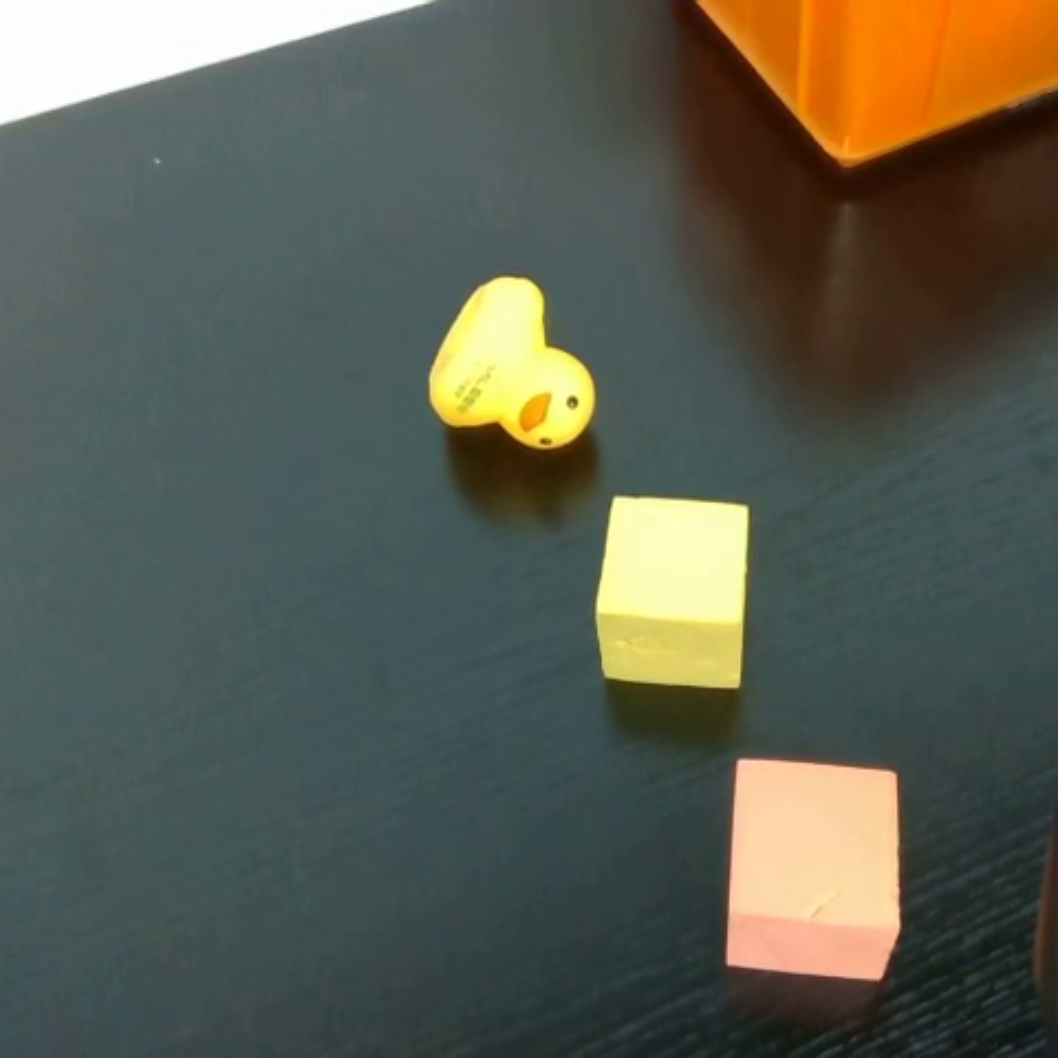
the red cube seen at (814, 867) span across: 37 millimetres
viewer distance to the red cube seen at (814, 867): 299 millimetres
